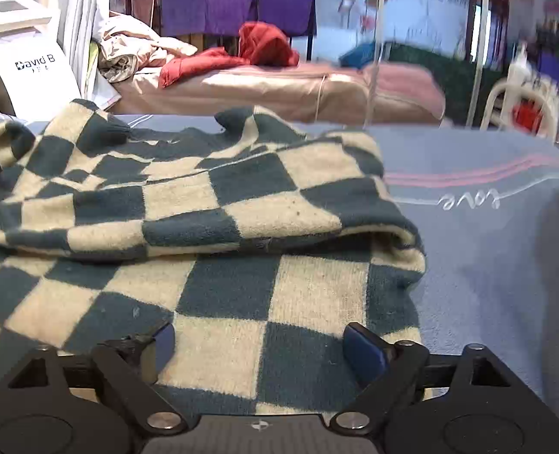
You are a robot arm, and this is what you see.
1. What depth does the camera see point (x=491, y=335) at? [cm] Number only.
15.3
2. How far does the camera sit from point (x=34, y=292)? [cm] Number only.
15.4
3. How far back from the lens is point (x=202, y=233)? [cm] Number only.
17.9
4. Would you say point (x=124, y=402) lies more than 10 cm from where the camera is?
no
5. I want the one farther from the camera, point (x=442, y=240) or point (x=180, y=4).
point (x=180, y=4)
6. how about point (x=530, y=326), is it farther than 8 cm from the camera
yes
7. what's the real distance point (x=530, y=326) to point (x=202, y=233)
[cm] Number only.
21.6
